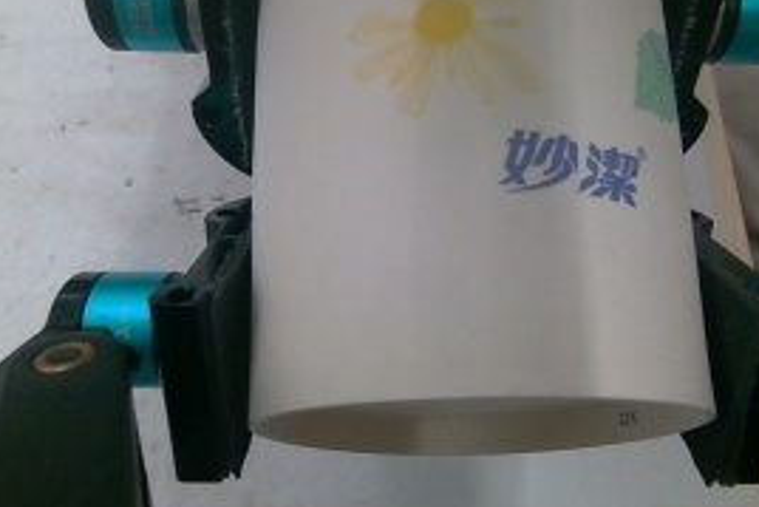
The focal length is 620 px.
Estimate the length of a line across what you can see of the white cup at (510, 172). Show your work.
True span ~ 4.6 cm
Edges: (256, 172), (681, 172)
Span in pixels = 681 - 256 = 425 px
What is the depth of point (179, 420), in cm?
7.2
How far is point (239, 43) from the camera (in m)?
0.085
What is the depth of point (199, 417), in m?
0.072
